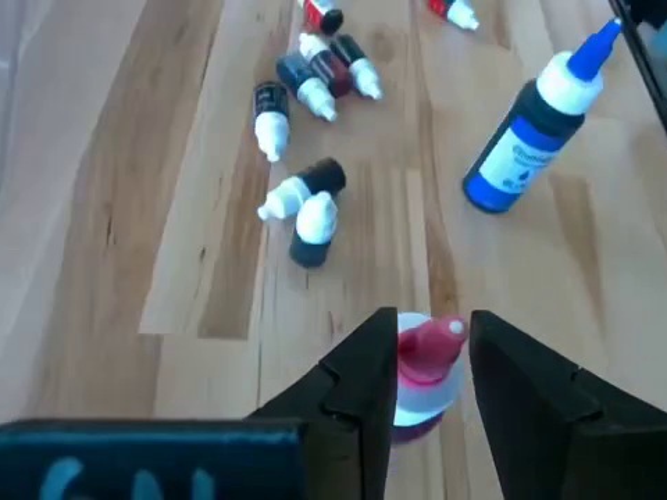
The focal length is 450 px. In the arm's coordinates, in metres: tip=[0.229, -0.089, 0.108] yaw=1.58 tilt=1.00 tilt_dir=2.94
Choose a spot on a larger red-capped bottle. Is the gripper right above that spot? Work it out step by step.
Larger red-capped bottle: pixel (425, 364)
Where the gripper would land: (442, 332)
Offset right in the image ≈ -0.002 m
Offset up in the image ≈ -0.006 m
Image right, in the arm's axes = (cos(yaw), sin(yaw)) = (cos(1.58), sin(1.58)) = (-0.009, 1.000)
Image up, in the arm's axes = (-sin(yaw), cos(yaw)) = (-1.000, -0.009)
Move = offset right × image right + offset up × image up = -0.002 × (-0.009, 1.000) + (-0.006) × (-1.000, -0.009) = (0.006, -0.002) m
New position = tip + move = (0.229, -0.089) + (0.006, -0.002) = (0.235, -0.091) m
Length of the move = √(0.006² + (-0.002)²) = 0.006 m
Lined up (within 0.02 m)? 0.006 < 0.02, so yes
